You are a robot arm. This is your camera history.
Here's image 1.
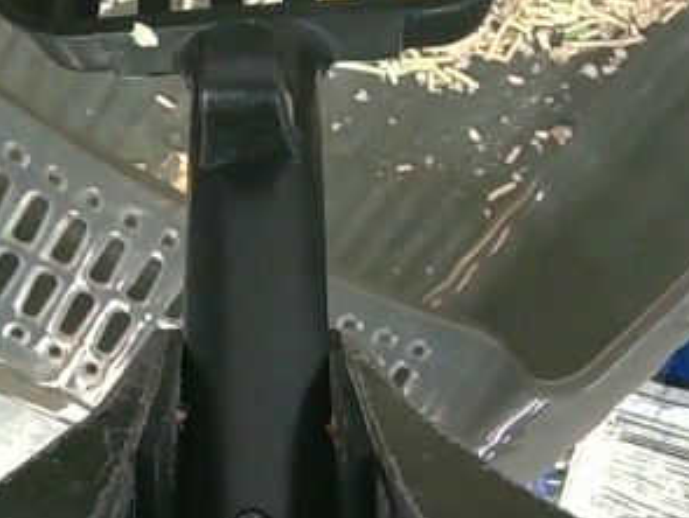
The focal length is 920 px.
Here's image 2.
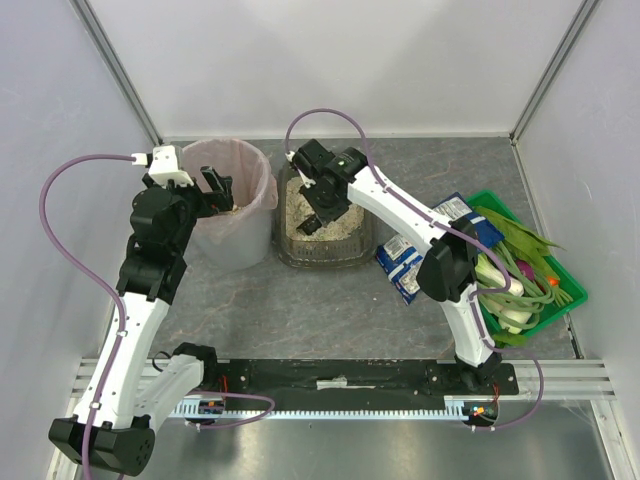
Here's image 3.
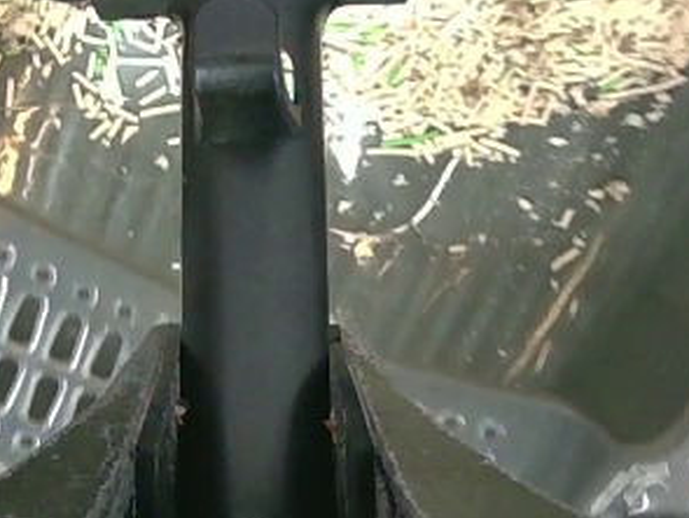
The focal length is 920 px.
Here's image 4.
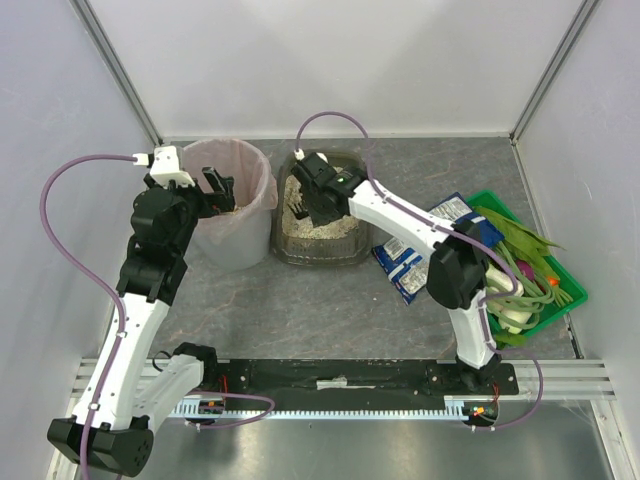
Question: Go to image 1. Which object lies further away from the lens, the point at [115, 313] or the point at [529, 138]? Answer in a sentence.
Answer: Of the pair the point at [115, 313] and the point at [529, 138], the one farther out is the point at [529, 138].

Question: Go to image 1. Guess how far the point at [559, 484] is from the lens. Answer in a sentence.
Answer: The range from the camera to the point at [559, 484] is 12 inches.

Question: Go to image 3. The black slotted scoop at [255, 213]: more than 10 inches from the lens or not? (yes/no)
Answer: No

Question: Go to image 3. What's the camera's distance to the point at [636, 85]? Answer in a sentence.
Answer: The photo places the point at [636, 85] at a depth of 10 inches.

